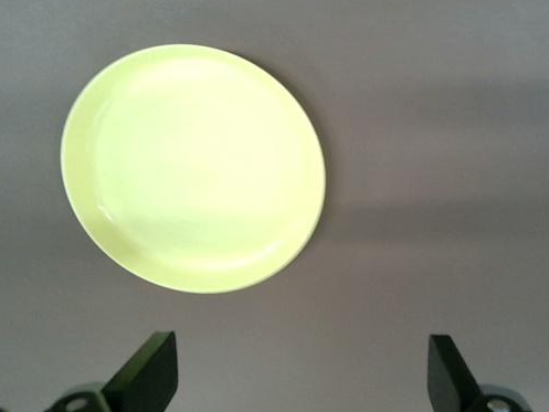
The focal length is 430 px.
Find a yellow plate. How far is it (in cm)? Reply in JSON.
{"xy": [191, 155], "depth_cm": 31.2}
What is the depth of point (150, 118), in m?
0.302
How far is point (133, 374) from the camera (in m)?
0.120
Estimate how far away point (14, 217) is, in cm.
32.6
